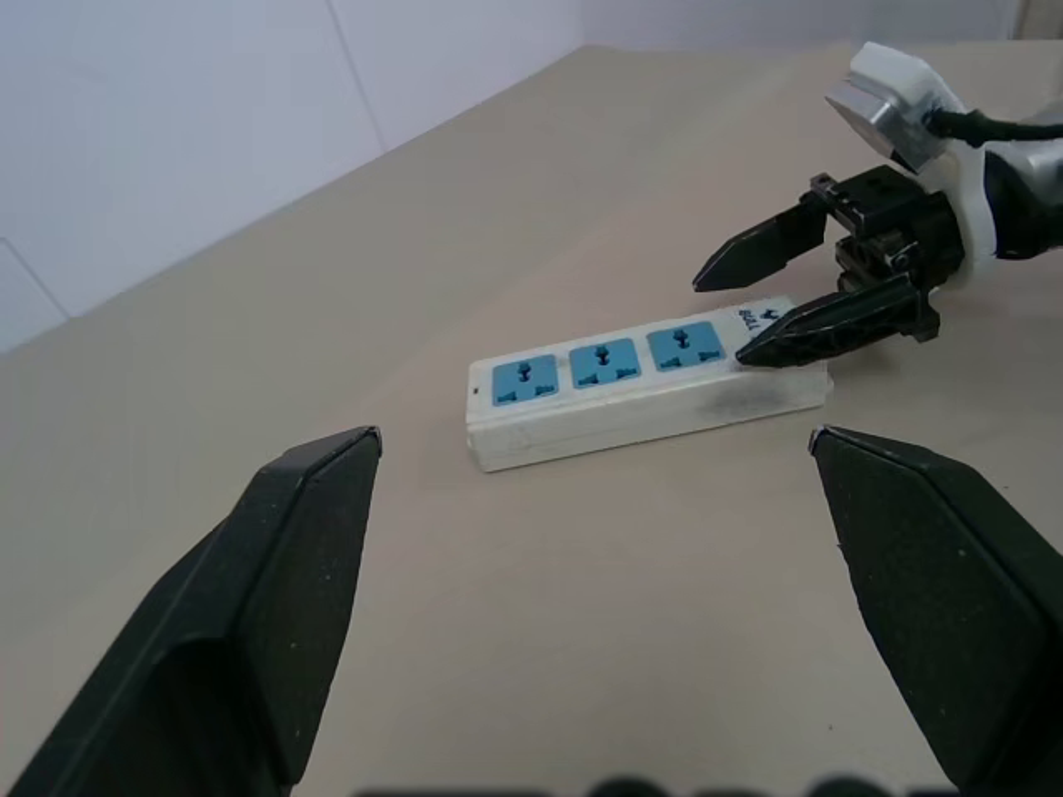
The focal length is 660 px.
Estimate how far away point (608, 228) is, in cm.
47.5
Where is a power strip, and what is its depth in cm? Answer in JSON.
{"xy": [666, 377], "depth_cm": 29.4}
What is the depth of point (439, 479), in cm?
32.4
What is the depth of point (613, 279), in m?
0.42
